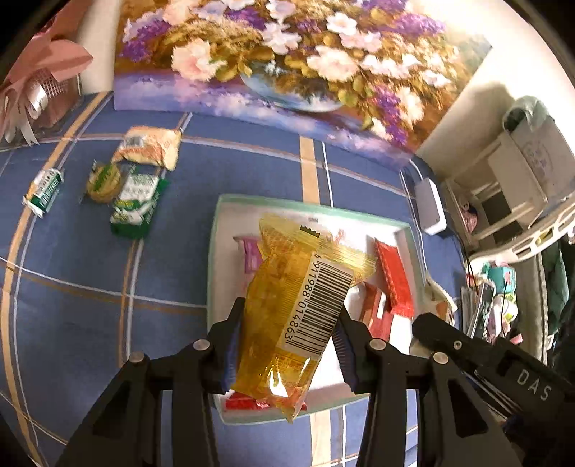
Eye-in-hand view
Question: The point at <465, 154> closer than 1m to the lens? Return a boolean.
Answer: True

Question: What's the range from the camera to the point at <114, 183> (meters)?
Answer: Approximately 0.193m.

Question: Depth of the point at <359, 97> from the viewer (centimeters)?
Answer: Approximately 28.6cm.

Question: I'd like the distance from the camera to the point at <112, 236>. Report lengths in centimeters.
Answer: Approximately 19.2cm.

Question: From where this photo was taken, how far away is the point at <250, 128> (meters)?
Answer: Approximately 0.319m.

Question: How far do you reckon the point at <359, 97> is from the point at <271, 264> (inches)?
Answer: Approximately 13.1in.

